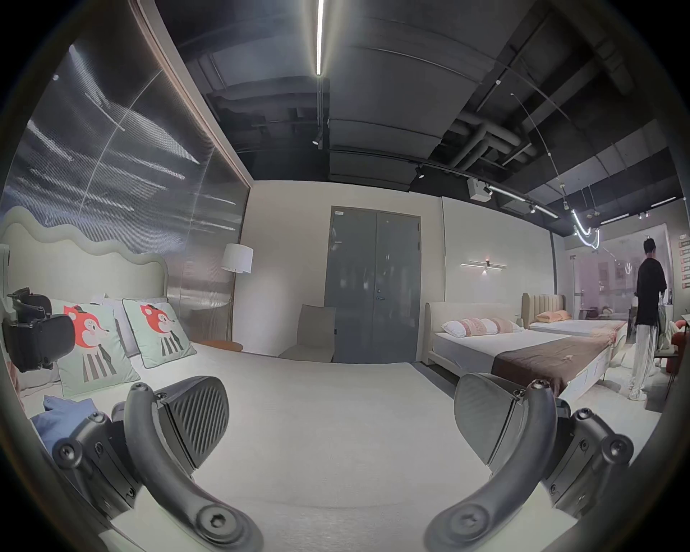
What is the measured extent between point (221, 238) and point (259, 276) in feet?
2.551

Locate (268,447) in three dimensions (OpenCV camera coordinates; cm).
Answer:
(-21.5, 47.8, 41.3)

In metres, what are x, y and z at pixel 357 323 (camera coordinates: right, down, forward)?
(0.176, 0.662, 2.884)

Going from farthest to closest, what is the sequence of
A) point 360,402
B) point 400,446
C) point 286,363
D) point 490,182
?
point 490,182, point 286,363, point 360,402, point 400,446

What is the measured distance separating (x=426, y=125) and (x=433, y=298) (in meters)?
2.412

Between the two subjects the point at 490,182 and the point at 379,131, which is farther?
the point at 490,182

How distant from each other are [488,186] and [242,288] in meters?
3.961

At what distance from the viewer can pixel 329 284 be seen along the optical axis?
2900 millimetres

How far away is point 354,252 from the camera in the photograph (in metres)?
2.976

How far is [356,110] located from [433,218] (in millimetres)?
2146

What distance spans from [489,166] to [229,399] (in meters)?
5.083

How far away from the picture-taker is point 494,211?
3.252 m

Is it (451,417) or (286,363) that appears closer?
(451,417)

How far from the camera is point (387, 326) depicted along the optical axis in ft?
9.564

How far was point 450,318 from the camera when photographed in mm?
2722

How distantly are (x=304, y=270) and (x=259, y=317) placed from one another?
3.092 ft

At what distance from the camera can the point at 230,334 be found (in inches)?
101.71

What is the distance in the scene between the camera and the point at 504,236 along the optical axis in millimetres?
3207

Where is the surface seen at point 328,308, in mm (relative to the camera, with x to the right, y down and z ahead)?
(-172, 324, 2066)

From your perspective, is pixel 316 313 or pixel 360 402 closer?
pixel 360 402

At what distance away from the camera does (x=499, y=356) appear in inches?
53.52

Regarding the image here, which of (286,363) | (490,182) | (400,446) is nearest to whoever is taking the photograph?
(400,446)

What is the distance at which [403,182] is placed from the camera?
2.930 metres
